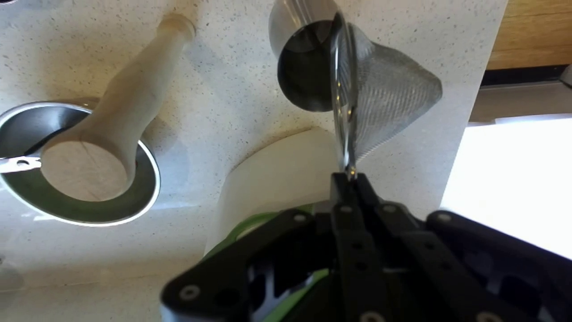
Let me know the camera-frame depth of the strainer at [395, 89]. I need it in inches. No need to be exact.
6 in

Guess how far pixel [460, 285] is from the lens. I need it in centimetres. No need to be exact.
8 cm

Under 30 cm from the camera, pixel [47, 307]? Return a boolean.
false

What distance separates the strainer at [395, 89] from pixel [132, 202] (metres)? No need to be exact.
0.44 m

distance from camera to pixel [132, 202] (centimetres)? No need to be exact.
48 cm

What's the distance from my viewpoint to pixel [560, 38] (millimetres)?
1434 mm

